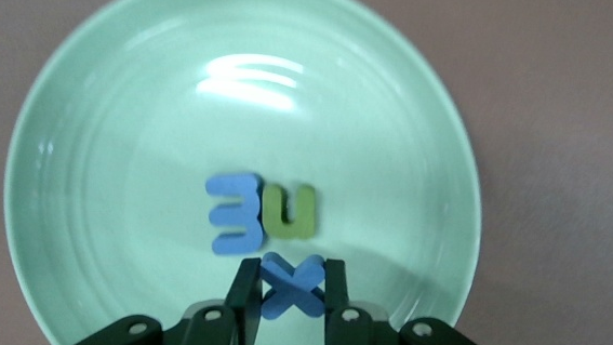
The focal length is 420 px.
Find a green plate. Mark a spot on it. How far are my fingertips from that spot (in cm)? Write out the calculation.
Where the fingertips would meet: at (291, 299), depth ≈ 16.4 cm
Green plate: at (214, 71), depth ≈ 18.8 cm
Ahead = object depth - fingertip depth = 18.8 - 16.4 = 2.4 cm
Right of the fingertips ≈ -3.6 cm
Down from the fingertips ≈ -9.3 cm
Straight-line distance = sqrt(ahead^2 + right^2 + down^2) = sqrt(2.4^2 + (-3.6)^2 + (-9.3)^2) = 10.3 cm
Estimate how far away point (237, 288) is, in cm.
13.7
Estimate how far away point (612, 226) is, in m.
0.186
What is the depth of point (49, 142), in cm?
18.5
